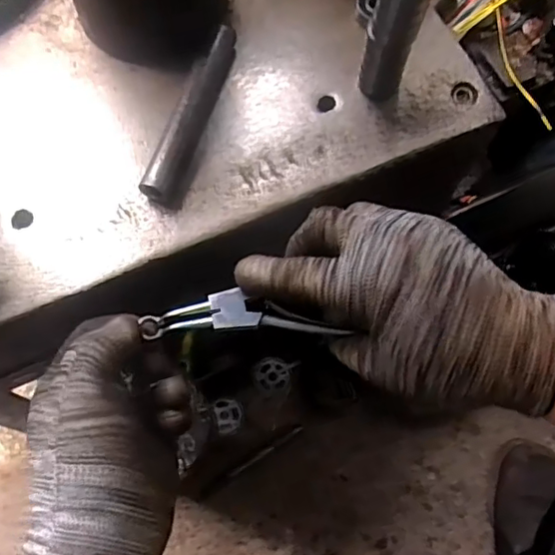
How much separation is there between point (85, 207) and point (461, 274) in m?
0.25

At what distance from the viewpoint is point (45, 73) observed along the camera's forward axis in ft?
1.40

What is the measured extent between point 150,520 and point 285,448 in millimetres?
497

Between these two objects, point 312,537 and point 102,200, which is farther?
point 312,537

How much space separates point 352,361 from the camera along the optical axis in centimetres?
32.9

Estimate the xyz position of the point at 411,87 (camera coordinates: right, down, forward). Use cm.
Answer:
(10.0, -14.1, 43.5)

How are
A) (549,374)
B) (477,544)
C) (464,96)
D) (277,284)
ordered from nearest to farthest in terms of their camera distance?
(549,374) < (277,284) < (464,96) < (477,544)

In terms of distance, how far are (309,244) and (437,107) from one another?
0.17 meters

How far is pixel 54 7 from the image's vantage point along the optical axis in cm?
44.5

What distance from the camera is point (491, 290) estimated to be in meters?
0.30

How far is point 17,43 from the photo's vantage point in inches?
16.91

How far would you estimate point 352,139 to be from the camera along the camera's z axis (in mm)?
418

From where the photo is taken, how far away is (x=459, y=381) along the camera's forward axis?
29.3 cm

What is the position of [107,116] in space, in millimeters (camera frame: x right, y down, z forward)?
(-123, -116, 420)

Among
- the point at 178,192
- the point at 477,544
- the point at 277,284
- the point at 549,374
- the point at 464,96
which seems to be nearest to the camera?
the point at 549,374

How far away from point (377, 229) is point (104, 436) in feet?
0.56

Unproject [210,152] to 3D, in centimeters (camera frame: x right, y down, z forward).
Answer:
(-4.7, -8.7, 40.7)

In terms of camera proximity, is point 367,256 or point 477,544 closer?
point 367,256

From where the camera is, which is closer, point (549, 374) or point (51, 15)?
point (549, 374)

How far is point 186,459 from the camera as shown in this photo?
624 millimetres

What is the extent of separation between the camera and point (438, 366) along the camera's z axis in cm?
29.4

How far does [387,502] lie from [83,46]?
2.210 ft

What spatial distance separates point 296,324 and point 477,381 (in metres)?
0.10
